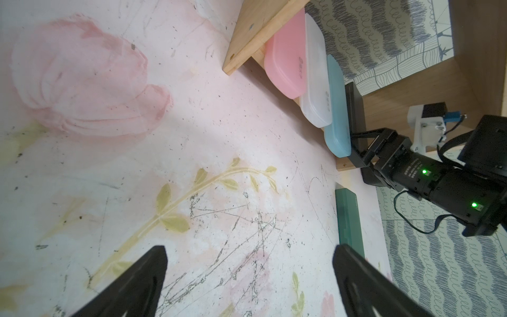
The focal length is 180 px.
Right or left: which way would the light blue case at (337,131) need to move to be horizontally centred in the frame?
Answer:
left
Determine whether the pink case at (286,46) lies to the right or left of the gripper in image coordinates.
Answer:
right
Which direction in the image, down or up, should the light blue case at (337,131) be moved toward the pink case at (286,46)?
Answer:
up
